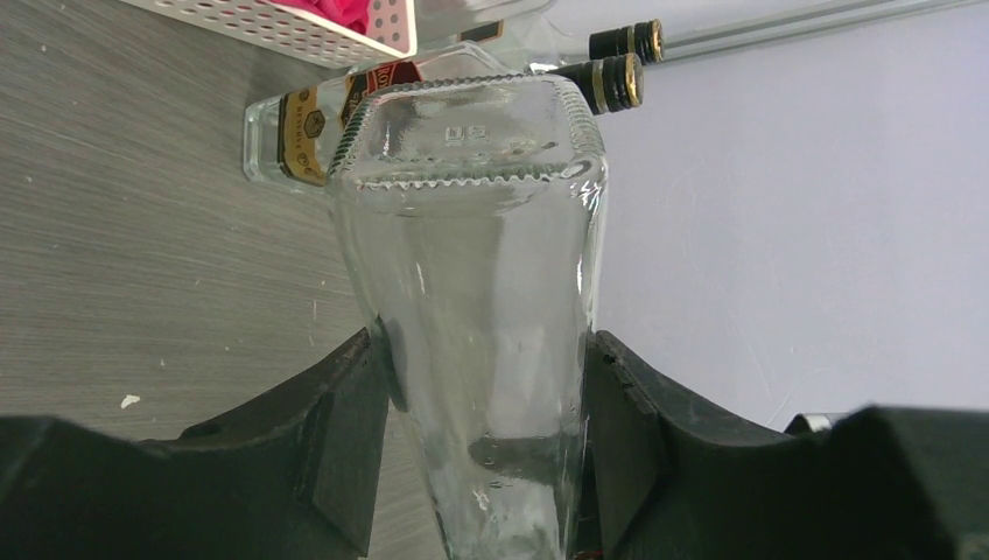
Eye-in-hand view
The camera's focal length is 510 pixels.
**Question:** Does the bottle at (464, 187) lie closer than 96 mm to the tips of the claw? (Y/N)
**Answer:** Y.

